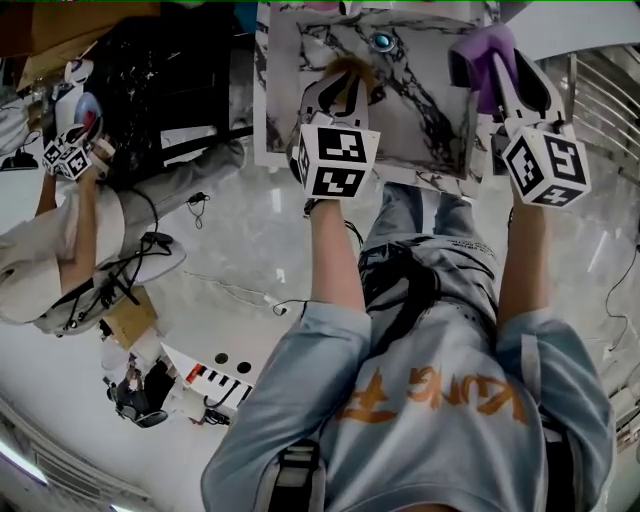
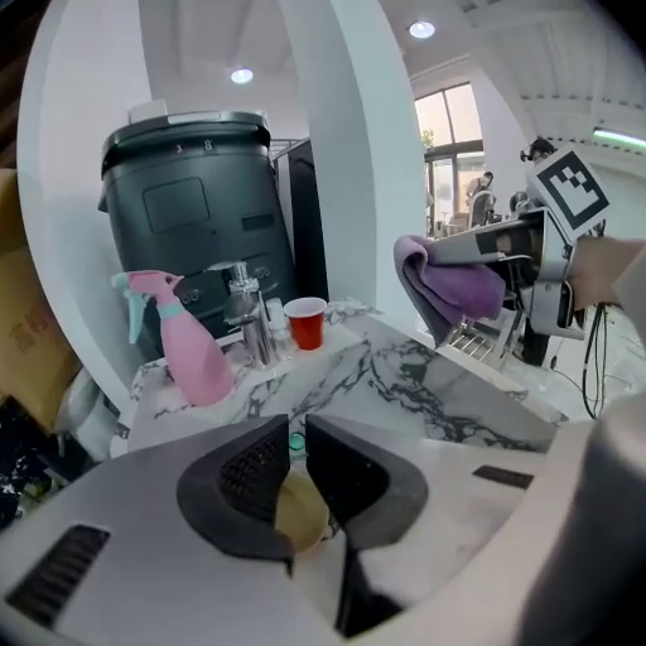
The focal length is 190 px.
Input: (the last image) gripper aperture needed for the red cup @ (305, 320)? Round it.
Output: 0.06 meters.
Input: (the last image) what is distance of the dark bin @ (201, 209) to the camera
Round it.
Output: 0.43 meters.
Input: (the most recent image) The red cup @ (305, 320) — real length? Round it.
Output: 0.09 meters.
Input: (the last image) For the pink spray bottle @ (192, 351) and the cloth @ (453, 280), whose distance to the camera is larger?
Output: The pink spray bottle.
